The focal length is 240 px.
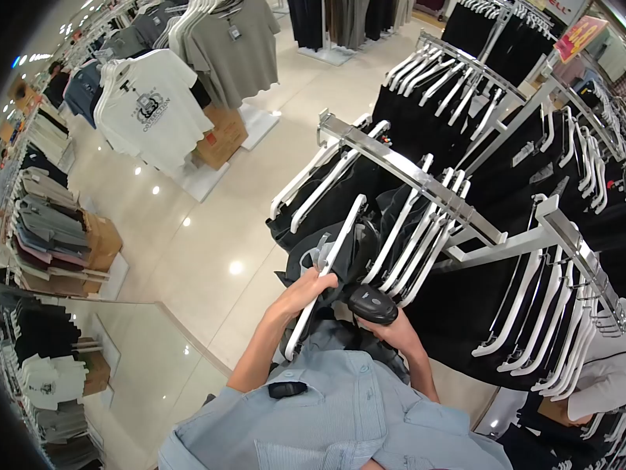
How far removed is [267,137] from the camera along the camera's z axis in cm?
193.7

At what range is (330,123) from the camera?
424 millimetres

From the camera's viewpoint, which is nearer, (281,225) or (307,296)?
(307,296)

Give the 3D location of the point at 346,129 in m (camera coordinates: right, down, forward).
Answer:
(0.057, -0.188, 0.399)

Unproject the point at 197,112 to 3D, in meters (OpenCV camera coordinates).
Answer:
(-0.676, -0.686, 1.131)

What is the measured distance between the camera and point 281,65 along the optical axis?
85.10 inches

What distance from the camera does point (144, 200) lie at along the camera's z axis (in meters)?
2.39

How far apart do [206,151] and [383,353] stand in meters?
1.73

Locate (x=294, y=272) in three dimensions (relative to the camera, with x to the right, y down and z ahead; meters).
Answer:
(-0.044, 0.090, 0.569)

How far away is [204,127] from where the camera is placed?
1.29 metres

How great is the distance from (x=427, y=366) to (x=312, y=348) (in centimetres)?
25.4

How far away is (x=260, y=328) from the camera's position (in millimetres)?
385

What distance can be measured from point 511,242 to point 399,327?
25.7 cm

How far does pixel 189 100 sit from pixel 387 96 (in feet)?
3.36

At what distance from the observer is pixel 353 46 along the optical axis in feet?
5.86

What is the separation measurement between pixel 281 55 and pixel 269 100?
30.99 inches

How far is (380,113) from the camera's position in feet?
2.24

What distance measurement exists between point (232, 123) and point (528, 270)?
6.214 feet

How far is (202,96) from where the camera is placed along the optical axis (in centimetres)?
122.6
